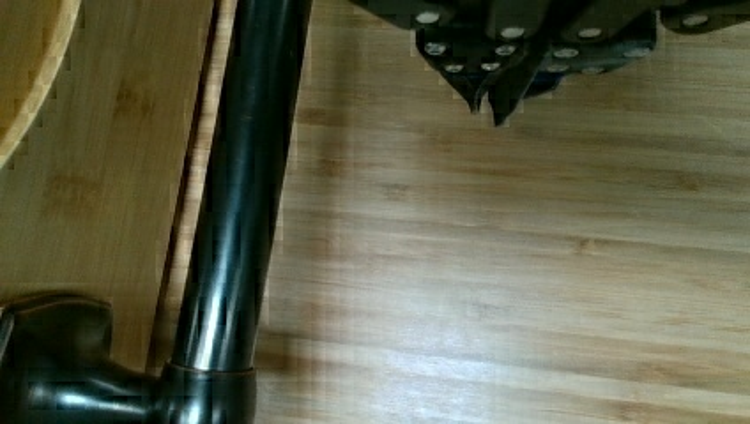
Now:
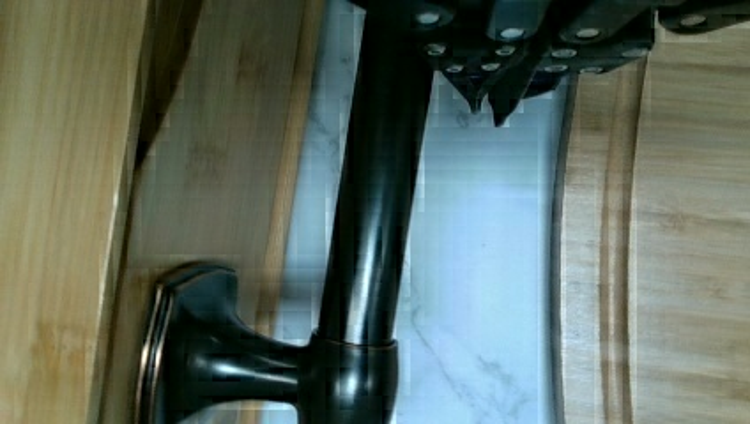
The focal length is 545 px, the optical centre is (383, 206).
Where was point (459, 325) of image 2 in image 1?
out of view
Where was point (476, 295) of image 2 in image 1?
out of view
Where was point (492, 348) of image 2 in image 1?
out of view
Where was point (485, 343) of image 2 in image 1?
out of view
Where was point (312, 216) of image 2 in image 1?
out of view
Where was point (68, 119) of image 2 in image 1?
out of view
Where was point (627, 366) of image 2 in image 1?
hidden
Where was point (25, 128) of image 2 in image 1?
out of view
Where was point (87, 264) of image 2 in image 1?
out of view
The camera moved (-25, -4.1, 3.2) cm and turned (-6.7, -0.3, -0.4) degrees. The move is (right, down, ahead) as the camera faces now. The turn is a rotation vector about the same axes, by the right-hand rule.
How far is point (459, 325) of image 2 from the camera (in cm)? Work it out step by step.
Match in image 1: out of view, so can't triangulate
Depth ≈ 22.6 cm
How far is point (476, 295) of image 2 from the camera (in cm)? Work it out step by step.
Match in image 1: out of view, so can't triangulate
Depth ≈ 22.6 cm
